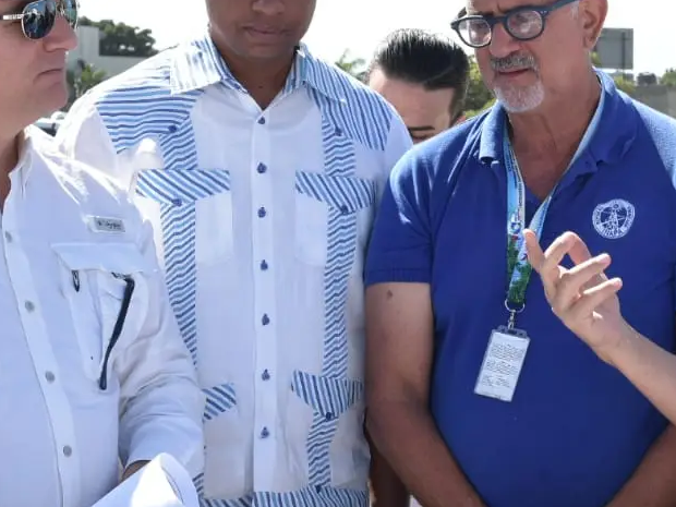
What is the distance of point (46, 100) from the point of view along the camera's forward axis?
116 inches

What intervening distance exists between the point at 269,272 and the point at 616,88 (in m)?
1.07

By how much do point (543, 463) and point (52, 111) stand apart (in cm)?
146

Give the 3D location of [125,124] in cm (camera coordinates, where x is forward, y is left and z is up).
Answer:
(352, 57, 35)

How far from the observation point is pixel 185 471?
8.77 feet

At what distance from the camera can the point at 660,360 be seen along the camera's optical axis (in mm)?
2901

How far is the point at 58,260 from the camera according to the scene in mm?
2902

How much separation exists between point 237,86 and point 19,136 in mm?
699

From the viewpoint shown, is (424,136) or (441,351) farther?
(424,136)

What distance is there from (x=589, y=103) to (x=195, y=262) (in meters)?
1.12

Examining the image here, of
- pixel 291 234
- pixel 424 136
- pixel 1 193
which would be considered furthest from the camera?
pixel 424 136

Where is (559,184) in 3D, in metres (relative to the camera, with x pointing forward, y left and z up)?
(3.26, -0.57, 0.18)

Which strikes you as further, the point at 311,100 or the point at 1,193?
the point at 311,100

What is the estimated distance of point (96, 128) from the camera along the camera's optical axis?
3.52m

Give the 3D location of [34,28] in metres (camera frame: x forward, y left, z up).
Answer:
(2.93, 0.67, 0.50)

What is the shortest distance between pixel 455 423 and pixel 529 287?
404mm

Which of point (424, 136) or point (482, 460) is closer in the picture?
point (482, 460)

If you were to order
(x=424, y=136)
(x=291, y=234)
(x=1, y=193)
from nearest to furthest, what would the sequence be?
(x=1, y=193)
(x=291, y=234)
(x=424, y=136)

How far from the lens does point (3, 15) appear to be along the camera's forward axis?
2.91 metres

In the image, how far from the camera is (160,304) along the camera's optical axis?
10.2 feet

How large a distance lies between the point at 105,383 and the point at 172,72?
1043 millimetres

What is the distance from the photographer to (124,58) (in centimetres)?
6212

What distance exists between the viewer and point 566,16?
10.8ft
